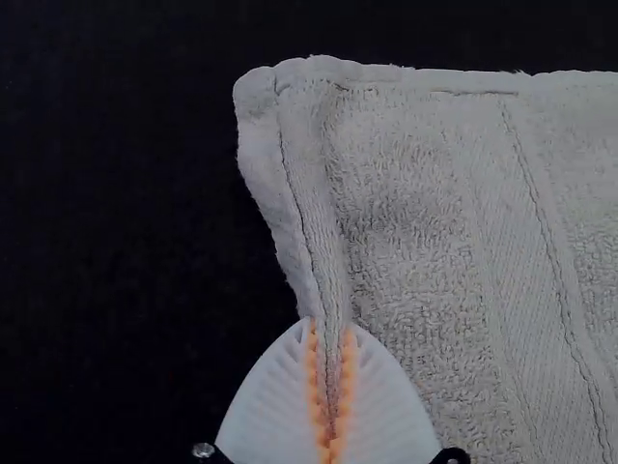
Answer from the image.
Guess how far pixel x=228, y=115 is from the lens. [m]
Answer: 0.165 m.
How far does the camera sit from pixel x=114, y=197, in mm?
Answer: 147 mm.
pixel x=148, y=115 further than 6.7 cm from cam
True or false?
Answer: True.
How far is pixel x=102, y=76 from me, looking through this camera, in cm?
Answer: It's 16.6 cm away.
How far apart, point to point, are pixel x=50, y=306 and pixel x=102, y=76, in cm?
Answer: 8.5 cm or so.
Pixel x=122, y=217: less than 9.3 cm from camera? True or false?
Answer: False.
